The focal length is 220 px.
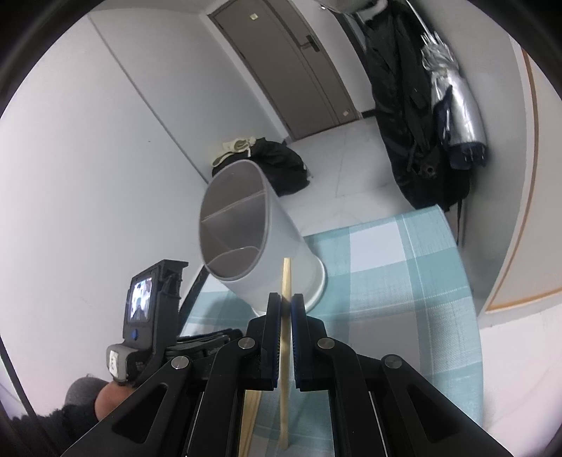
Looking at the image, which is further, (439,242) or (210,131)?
(210,131)

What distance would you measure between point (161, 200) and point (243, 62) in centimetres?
191.9

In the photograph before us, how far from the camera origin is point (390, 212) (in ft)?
2.935

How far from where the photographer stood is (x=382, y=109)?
0.998 ft

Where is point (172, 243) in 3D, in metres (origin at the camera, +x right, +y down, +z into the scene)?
(-0.638, 0.001, 1.086)

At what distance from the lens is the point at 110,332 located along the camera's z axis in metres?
0.690

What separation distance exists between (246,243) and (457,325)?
25.9cm

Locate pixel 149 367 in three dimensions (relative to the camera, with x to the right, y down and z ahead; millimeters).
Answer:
(-105, 95, 121)

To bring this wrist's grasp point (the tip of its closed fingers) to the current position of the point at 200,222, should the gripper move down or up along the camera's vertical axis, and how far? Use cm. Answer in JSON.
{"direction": "up", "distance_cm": 6.3}

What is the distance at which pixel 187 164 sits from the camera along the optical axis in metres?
1.221

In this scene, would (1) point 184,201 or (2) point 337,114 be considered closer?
(1) point 184,201

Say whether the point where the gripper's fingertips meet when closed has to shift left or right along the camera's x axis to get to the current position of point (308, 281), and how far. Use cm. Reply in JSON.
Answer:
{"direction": "right", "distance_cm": 2.4}

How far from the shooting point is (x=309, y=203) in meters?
1.285

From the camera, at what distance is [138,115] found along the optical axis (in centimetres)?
89.6

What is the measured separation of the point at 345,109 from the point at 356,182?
1.381 metres

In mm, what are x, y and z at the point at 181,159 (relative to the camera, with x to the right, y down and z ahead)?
(-670, -532, 1185)

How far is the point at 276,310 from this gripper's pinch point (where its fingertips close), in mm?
28

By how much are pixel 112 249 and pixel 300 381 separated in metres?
1.096

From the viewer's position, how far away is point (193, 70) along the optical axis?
1266mm

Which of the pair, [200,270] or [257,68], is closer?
[200,270]

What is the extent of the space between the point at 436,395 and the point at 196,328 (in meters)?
0.375

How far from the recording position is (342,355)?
0.236ft

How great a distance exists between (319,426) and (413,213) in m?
0.300

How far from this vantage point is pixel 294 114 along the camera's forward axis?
2.190 metres

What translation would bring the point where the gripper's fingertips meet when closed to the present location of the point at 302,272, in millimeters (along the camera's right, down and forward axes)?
(16, -3, 114)

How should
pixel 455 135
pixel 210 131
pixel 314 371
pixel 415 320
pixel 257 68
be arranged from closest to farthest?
pixel 314 371 < pixel 415 320 < pixel 455 135 < pixel 210 131 < pixel 257 68

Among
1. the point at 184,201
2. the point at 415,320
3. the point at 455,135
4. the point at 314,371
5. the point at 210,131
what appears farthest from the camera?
the point at 210,131
